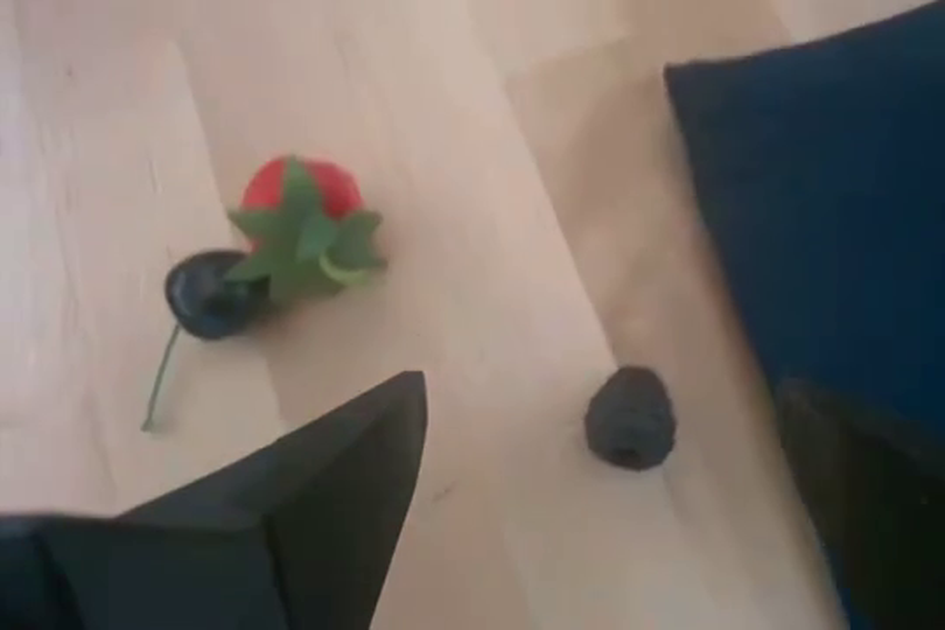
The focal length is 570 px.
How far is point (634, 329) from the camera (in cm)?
16.1
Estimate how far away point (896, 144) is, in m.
0.156
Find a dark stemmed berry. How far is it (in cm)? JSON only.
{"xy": [210, 291], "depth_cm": 14.0}
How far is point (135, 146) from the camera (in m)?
0.174
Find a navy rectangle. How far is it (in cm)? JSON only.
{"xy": [889, 226], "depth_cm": 15.0}
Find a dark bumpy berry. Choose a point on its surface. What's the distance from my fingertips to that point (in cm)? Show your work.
Where the fingertips would meet: pixel (608, 410), depth ≈ 10.9 cm
Dark bumpy berry: pixel (627, 419), depth ≈ 13.4 cm
Forward = object depth − fingertip depth = 13.4 − 10.9 = 2.5 cm
Right of the fingertips ≈ 0.7 cm
Down from the fingertips ≈ 0.6 cm
Total distance = √(forward² + right² + down²) = √(2.5² + 0.7² + 0.6²) = 2.7 cm
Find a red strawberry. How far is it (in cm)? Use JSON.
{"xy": [300, 207], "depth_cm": 13.7}
